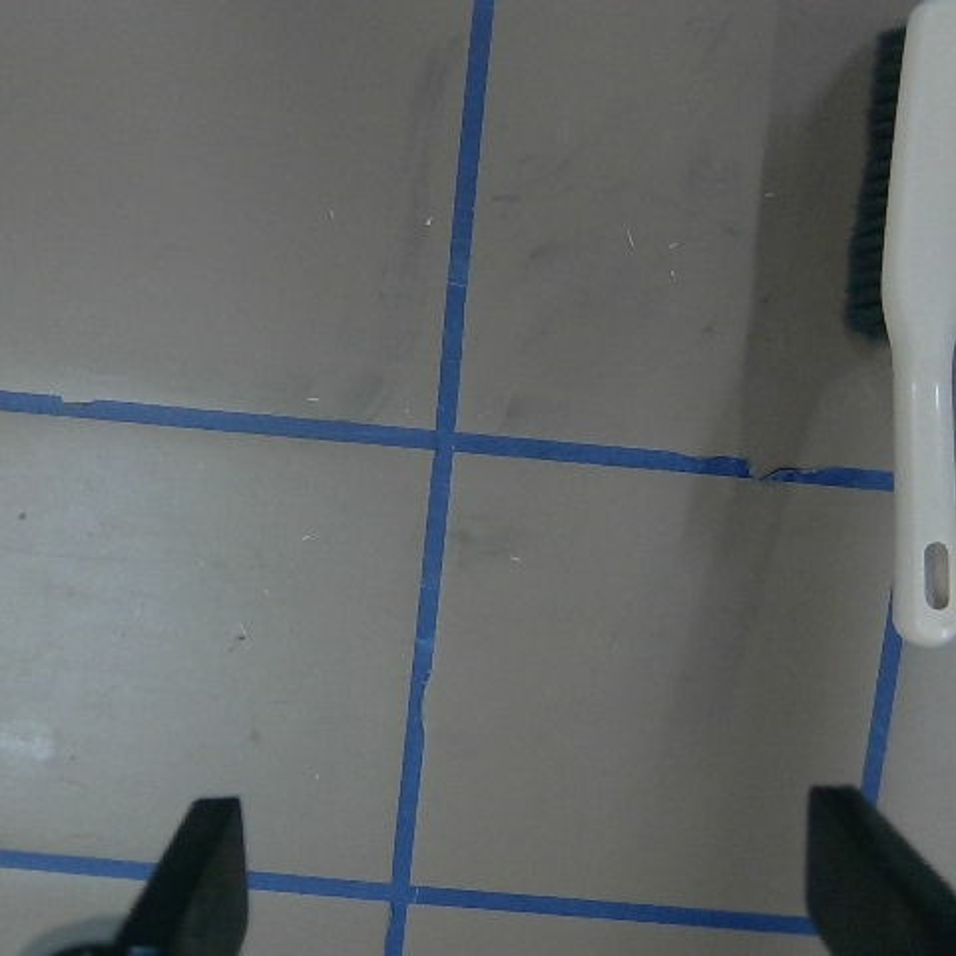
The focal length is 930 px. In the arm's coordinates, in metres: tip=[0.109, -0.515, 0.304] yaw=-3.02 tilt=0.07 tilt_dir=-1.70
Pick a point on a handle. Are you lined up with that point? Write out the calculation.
Handle: at (927, 578)
Where the gripper would land: (470, 572)
Offset right in the picture ~ 0.185 m
Offset up in the picture ~ 0.005 m
Picture right, in the arm's axes = (cos(yaw), sin(yaw)) = (cos(-3.02), sin(-3.02)) = (-0.993, -0.121)
Picture up, in the arm's axes = (-sin(yaw), cos(yaw)) = (0.121, -0.993)
Move = offset right * picture right + offset up * picture up = 0.185 * (-0.993, -0.121) + 0.005 * (0.121, -0.993) = (-0.183, -0.027) m
Target = tip + move = (0.109, -0.515) + (-0.183, -0.027) = (-0.074, -0.542) m
Length of the move = sqrt((-0.183)**2 + (-0.027)**2) = 0.185 m
Lined up (within 0.02 m)? 0.185 >= 0.02, so no
